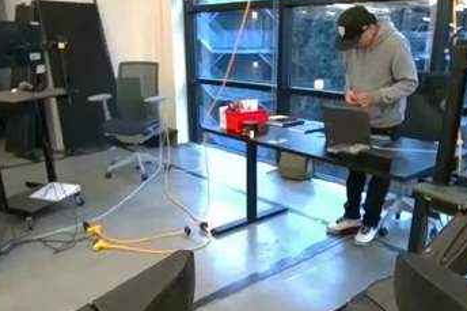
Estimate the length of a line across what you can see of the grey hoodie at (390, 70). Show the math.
Actual span ≈ 35.8 cm
Edge pixels: (358, 93), (411, 57)
Apparent span = √((411 − 358)² + (93 − 57)²) = 64 px
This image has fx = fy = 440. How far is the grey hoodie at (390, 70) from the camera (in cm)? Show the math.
Distance = focal length × actual span / apparent span = 440 × 35.8 / 64 = 246.1 cm
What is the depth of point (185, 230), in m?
3.314
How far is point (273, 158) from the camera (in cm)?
507.7
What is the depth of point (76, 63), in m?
4.521
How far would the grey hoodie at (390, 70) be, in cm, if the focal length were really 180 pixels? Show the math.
Distance = focal length × actual span / apparent span = 180 × 35.8 / 64 = 100.7 cm
